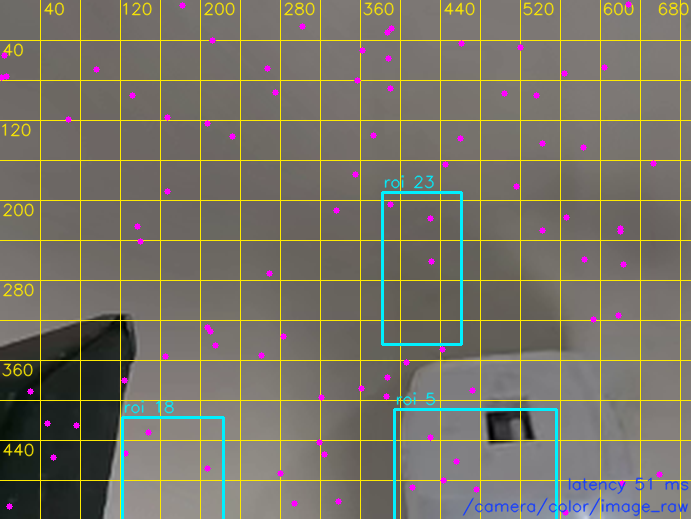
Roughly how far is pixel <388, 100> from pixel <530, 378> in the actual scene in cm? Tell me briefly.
My estimate is 3.6 centimetres.
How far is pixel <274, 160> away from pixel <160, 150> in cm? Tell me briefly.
That's roughly 1.4 centimetres.
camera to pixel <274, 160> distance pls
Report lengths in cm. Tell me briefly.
12.1 centimetres or so.
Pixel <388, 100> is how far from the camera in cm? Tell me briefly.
The camera is 11.8 centimetres from pixel <388, 100>.
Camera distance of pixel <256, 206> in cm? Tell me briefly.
It's 12.3 centimetres away.
